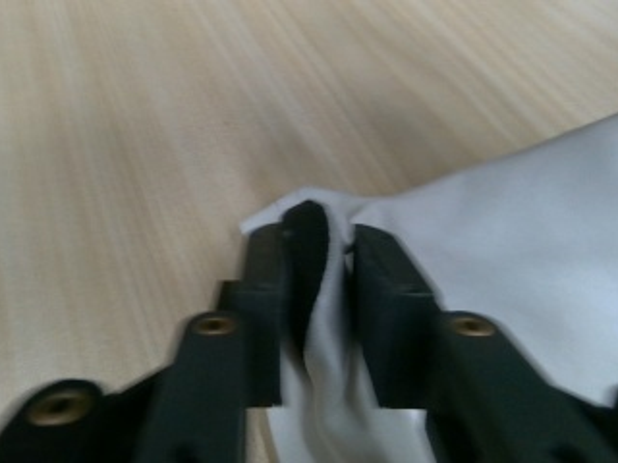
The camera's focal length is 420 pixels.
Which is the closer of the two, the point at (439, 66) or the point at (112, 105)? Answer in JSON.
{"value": "point at (112, 105)"}
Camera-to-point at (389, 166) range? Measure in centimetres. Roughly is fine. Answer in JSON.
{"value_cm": 14}
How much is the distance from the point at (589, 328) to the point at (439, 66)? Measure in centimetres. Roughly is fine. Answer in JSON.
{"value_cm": 11}
